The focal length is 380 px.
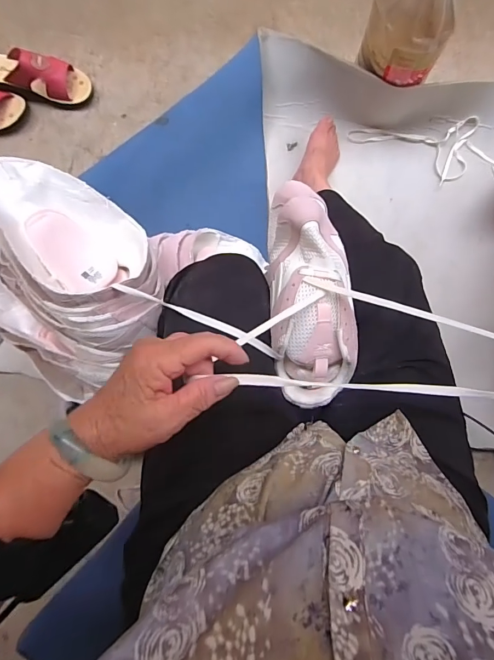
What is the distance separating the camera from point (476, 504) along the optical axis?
390 mm

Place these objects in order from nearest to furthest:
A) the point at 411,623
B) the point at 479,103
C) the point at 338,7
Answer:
the point at 411,623, the point at 479,103, the point at 338,7

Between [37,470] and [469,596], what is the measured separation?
0.869ft

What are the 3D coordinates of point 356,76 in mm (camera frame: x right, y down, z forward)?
(229, -519, 688)

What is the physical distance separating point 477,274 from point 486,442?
35.2 cm

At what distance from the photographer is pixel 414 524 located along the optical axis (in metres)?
0.240

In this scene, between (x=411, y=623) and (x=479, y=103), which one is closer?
(x=411, y=623)

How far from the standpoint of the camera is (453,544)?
0.229 metres

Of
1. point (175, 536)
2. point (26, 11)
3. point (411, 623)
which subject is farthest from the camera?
point (26, 11)

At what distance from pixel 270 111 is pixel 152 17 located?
33.9 centimetres

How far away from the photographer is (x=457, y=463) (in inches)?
15.68

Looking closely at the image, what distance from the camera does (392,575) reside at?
0.723ft

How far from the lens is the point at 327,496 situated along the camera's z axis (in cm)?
30.9

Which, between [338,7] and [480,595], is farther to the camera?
[338,7]

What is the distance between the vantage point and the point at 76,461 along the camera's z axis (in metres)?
0.266

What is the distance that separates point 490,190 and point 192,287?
712mm

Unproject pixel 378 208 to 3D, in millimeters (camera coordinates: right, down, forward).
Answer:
(296, -270, 759)

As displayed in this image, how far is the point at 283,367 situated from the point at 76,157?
2.180ft

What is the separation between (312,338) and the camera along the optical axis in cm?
41.3

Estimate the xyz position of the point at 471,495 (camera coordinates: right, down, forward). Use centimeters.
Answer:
(24.9, 17.5, 39.1)

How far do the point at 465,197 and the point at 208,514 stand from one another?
791 mm

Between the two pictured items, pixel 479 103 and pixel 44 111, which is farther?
pixel 44 111

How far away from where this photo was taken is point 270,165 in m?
0.791
